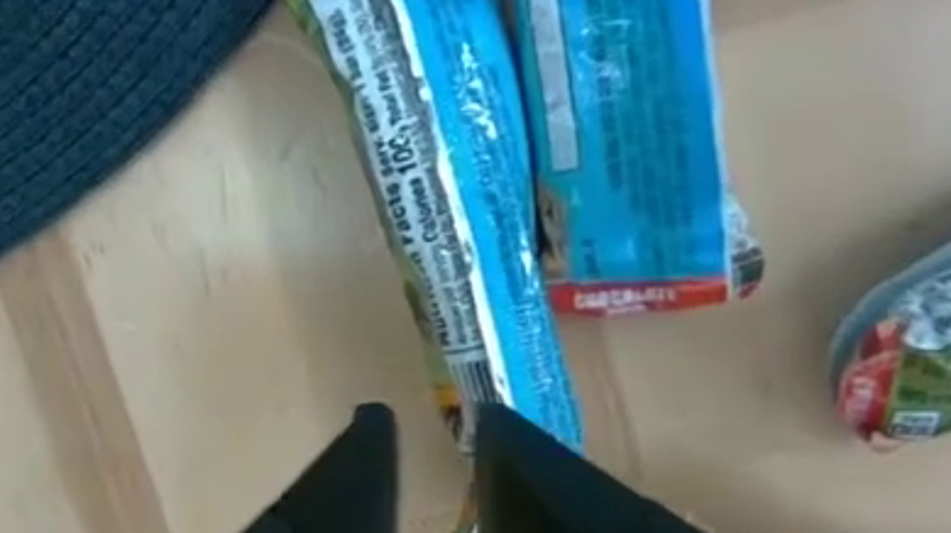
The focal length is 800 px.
Question: Is the wrapper at x=649, y=240 left or right of the robot hand?
Answer: right

Question: How far forward is the wrapper at x=649, y=240, measured from the fingertips along where the gripper points in cm? No need to be exact. Just the number.
Answer: 4

Question: Relative to the claw's center line in the wrist camera, how far up or down is the wrapper at x=649, y=240 in cm? No need to be exact.
Answer: 2 up

